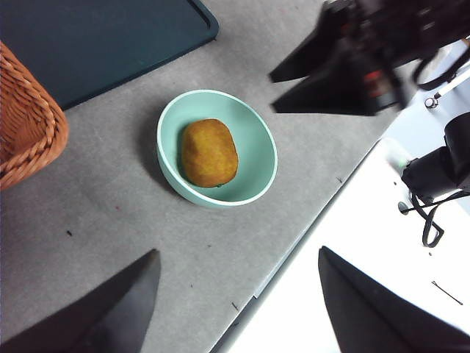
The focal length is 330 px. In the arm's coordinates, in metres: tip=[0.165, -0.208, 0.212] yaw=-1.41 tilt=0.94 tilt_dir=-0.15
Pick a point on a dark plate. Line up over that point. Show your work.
Dark plate: at (95, 37)
Spot straight below the gripper: (151, 320)
Gap right in the image ≈ -0.098 m
Gap up in the image ≈ 0.272 m
Image right, in the arm's axes = (cos(yaw), sin(yaw)) = (cos(-1.41), sin(-1.41)) = (0.160, -0.987)
Image up, in the arm's axes = (-sin(yaw), cos(yaw)) = (0.987, 0.160)
Move = gap right × image right + gap up × image up = -0.098 × (0.160, -0.987) + 0.272 × (0.987, 0.160) = (0.253, 0.140) m
New position = tip + move = (0.165, -0.208) + (0.253, 0.140) = (0.418, -0.068) m
Distance to move = √(0.253² + 0.140²) = 0.289 m
Lined up before the move (within 0.02 m)? 0.289 ≥ 0.02, so no
